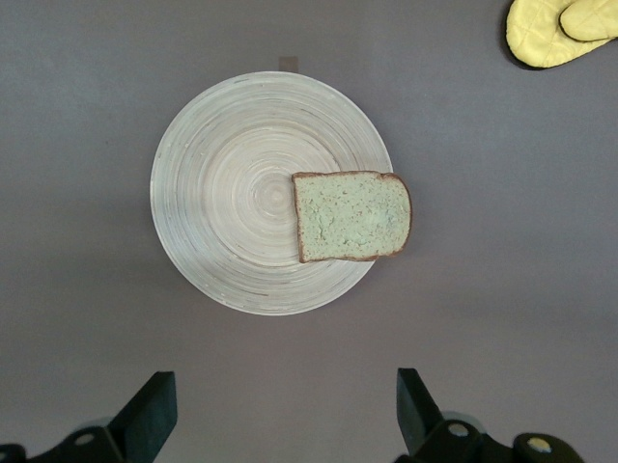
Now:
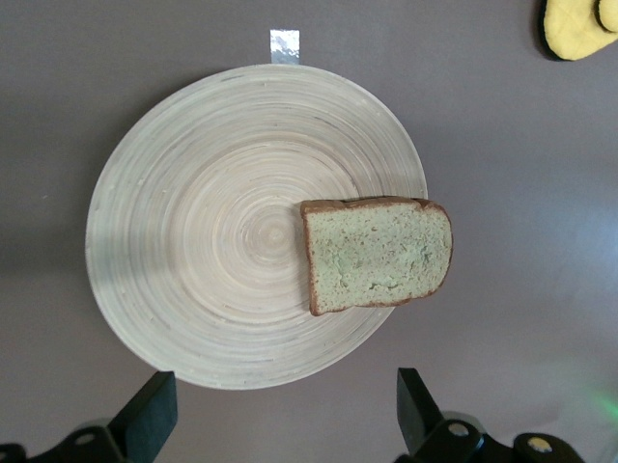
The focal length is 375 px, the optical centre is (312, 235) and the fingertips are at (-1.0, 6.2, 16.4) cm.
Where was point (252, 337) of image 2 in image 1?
[254, 274]
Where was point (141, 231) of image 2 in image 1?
[185, 179]
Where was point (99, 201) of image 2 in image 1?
[161, 152]
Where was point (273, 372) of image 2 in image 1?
[267, 305]
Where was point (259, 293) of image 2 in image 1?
[263, 241]
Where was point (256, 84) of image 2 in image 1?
[257, 85]
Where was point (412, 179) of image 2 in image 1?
[380, 158]
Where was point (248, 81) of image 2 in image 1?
[252, 83]
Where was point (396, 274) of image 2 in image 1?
[364, 232]
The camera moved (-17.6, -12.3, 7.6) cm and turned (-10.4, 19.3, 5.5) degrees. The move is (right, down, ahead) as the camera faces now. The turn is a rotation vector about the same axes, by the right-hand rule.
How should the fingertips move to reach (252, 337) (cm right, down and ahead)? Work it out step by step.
Match in image 1: (254, 274)
Lens distortion: small
With the camera's turn undone = (254, 274) rotated by (10.4, -19.3, -5.5) degrees = (114, 218)
Disparity in x = 114 - 252 = -138 px
Pixels from centre = 114 - 312 = -198 px
Depth = (focal length * move right - pixels from centre * move ahead) / disparity = (375 * (-17.6) - (-198) * 7.6) / (-138) = (-6600 - (-1504.8)) / (-138) = -5095.2 / (-138) = 36.9 cm
Right of the camera = (x - centre x) * depth / focal length = (252 - 312) * 36.9 / 375 = -5.9 cm
Down from the camera = (y - centre y) * depth / focal length = (337 - 235) * 36.9 / 375 = 10.0 cm
Offset = (right, down, depth) - fingertips = (-5.9, 10.0, 36.9) - (-1.0, 6.2, 16.4) = (-4.9, 3.8, 20.5) cm
Would closing now pinch that exact spot? no
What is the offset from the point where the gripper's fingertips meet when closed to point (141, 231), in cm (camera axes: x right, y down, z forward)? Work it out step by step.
Match in image 1: (185, 179)
Lens distortion: small
With the camera's turn undone = (185, 179) rotated by (10.4, -19.3, -5.5) degrees = (-3, 109)
Disparity in x = -3 - 141 = -144 px
Pixels from centre = -3 - 312 = -315 px
Depth = (focal length * move right - pixels from centre * move ahead) / disparity = (375 * (-17.6) - (-315) * 7.6) / (-144) = (-6600 - (-2394)) / (-144) = -4206 / (-144) = 29.2 cm
Right of the camera = (x - centre x) * depth / focal length = (141 - 312) * 29.2 / 375 = -13.3 cm
Down from the camera = (y - centre y) * depth / focal length = (231 - 235) * 29.2 / 375 = -0.3 cm
Offset = (right, down, depth) - fingertips = (-13.3, -0.3, 29.2) - (-1.0, 6.2, 16.4) = (-12.3, -6.5, 12.8) cm
Would closing now pinch that exact spot? no
